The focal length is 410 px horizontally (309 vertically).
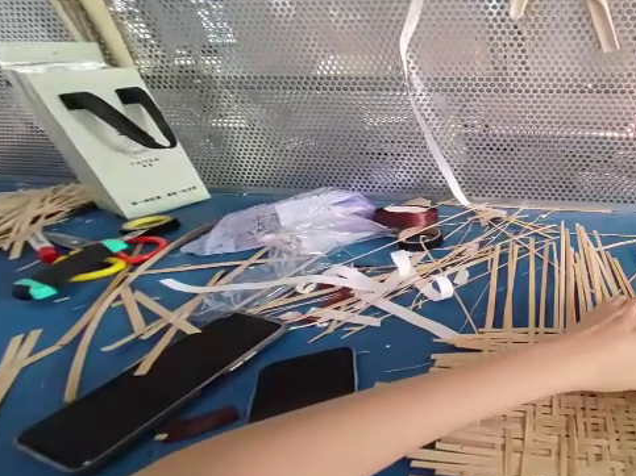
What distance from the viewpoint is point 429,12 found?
0.527m

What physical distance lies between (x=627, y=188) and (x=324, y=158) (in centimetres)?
53.9

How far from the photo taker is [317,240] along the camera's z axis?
61.3 centimetres

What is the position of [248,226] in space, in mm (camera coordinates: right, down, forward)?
(-84, -23, 683)

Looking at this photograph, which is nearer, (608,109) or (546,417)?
(546,417)

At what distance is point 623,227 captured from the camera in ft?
1.616

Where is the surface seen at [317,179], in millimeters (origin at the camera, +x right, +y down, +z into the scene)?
(-1, -143, 843)

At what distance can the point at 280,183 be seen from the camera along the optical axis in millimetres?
888

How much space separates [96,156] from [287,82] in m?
0.304

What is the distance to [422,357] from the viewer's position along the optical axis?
381 millimetres

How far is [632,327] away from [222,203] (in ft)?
2.558

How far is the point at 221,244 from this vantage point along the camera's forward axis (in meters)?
0.688

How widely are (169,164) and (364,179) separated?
1.003 feet

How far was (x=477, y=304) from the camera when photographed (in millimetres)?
425

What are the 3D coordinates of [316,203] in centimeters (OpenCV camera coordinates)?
(-0.1, -6.5, 63.8)

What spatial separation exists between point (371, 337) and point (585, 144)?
500mm

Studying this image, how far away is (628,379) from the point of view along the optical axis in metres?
0.242

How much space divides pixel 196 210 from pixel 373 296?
520mm

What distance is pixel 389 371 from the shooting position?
1.247ft
